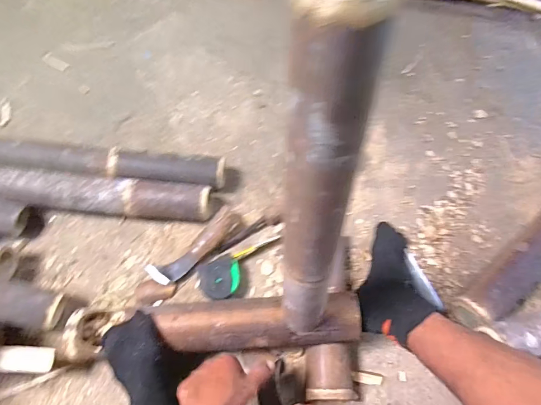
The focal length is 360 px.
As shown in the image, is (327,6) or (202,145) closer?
(327,6)

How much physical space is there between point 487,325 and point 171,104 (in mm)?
824

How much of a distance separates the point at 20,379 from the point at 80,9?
956 mm

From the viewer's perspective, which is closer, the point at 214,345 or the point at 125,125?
the point at 214,345

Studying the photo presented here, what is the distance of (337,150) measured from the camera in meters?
0.275

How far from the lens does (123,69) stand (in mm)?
912

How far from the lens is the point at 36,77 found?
907 millimetres

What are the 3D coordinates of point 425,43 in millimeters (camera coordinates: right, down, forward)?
(451, -462, 1032)

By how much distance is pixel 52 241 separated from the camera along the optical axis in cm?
72.8

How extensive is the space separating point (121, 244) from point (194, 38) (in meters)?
0.564

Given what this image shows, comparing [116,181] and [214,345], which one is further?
[116,181]

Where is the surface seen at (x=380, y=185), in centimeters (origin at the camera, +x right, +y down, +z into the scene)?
(24.9, -3.9, 80.6)

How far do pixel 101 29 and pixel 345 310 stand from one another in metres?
1.008

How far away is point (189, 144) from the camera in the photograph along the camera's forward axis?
84.9 cm

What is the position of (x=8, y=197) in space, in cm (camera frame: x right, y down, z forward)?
(-50.6, -0.9, 69.9)

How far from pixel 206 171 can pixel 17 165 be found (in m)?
0.373

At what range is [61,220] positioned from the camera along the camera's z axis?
2.437 feet

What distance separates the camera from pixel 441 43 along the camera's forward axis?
1.024 metres

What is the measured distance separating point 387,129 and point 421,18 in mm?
404

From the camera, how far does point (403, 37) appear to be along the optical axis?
41.26 inches

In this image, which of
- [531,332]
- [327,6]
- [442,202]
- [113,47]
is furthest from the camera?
[113,47]

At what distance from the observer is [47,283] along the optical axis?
69.6 centimetres

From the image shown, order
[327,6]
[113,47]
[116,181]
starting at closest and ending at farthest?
[327,6]
[116,181]
[113,47]
